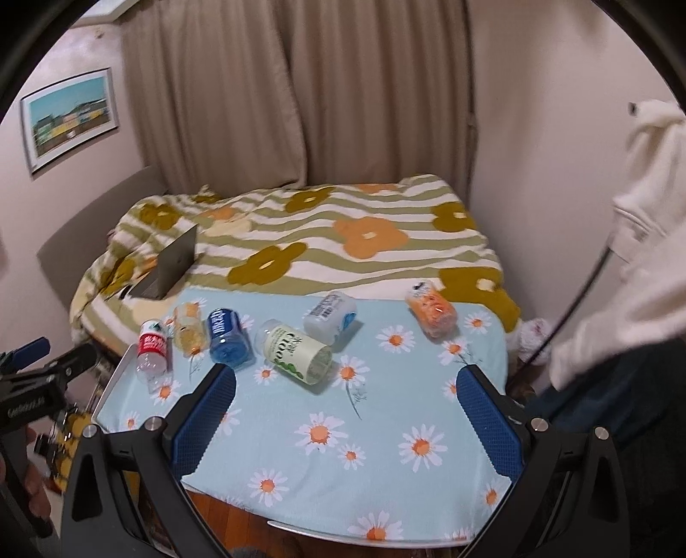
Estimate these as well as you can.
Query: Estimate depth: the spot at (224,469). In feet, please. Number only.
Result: 0.9
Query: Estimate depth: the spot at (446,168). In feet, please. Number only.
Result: 4.5
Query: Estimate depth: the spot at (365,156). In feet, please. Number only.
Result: 4.7
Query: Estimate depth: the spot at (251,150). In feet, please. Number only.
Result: 4.6
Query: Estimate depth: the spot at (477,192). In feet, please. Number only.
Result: 4.1
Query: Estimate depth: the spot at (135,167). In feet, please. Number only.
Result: 4.3
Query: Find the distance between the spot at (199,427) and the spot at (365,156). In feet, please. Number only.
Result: 5.3
